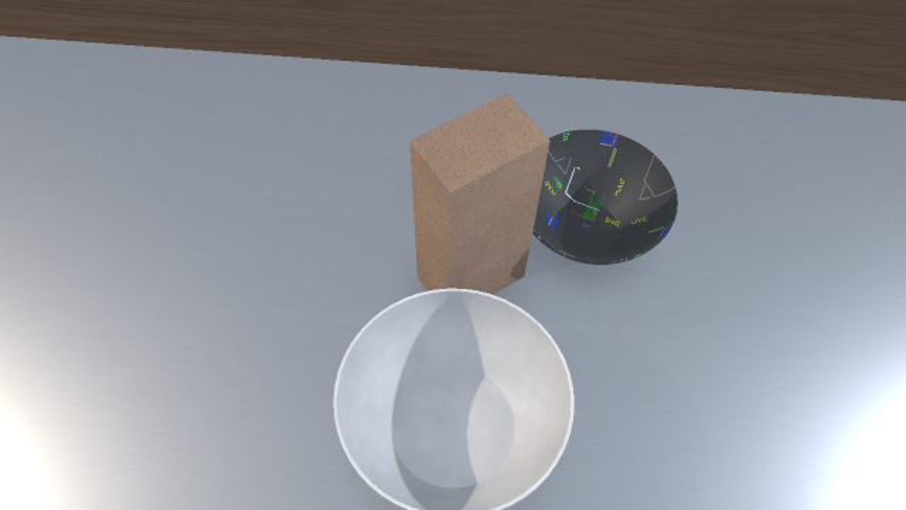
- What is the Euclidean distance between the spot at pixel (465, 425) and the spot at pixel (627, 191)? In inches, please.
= 12.6
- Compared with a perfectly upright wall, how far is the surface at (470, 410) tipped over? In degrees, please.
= 90
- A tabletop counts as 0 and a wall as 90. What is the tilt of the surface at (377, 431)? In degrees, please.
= 48
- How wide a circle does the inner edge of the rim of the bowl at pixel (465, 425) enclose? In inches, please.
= 8.0
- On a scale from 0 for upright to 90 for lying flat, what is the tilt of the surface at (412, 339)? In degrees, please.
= 32
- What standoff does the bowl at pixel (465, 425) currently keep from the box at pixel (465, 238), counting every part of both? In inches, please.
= 0.4
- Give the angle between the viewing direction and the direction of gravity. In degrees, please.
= 31
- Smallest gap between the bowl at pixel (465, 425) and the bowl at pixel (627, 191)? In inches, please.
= 3.3
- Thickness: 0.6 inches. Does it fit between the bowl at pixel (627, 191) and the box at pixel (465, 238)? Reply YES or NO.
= NO.
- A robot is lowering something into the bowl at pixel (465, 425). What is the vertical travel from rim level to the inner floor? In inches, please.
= 3.3
